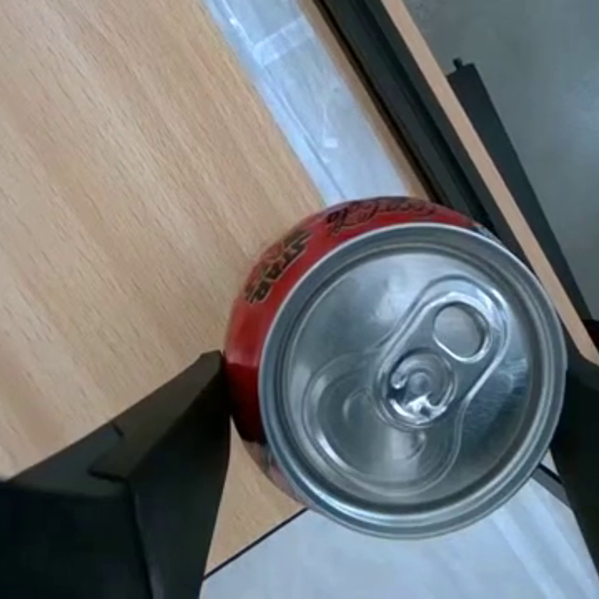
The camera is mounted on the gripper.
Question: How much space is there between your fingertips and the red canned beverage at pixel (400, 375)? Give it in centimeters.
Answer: 1.5 cm

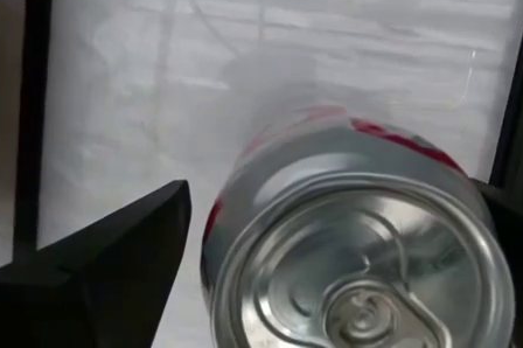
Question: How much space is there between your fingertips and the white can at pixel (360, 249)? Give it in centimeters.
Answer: 3.3 cm

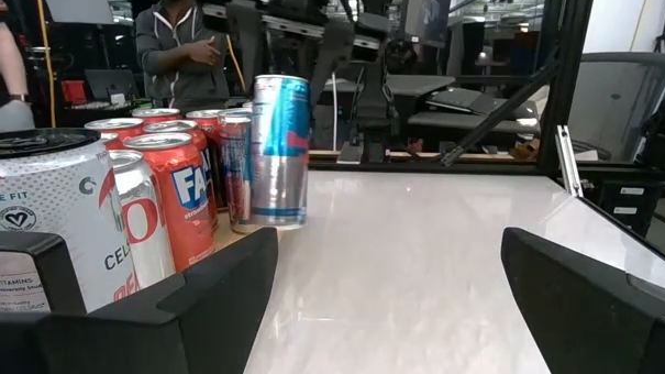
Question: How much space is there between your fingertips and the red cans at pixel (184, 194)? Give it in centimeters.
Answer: 24.3 cm

